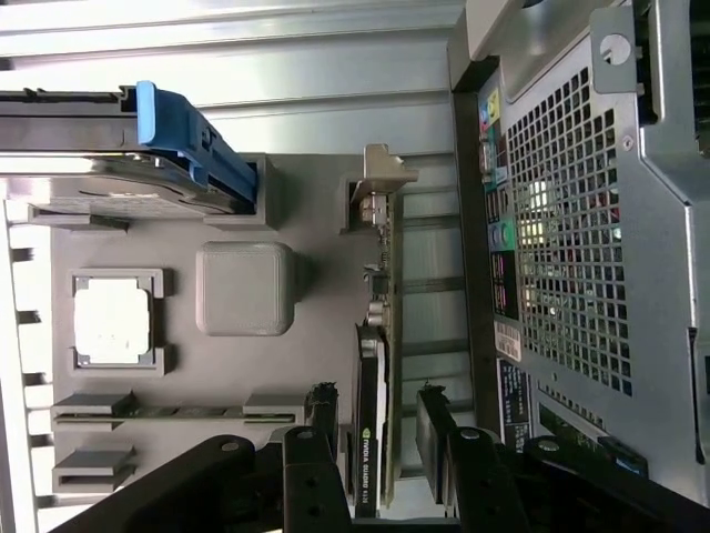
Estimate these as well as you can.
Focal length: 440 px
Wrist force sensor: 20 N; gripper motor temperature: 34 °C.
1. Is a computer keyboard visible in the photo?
No, a keyboard is not visible in the photo.
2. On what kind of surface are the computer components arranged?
The components are arranged on a grey holder that rests on a ribbed, silver-coloured metal surface.
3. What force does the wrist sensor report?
20 N
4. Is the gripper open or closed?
The gripper is open.
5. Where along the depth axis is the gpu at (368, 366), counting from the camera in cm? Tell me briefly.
Close to 20 cm.
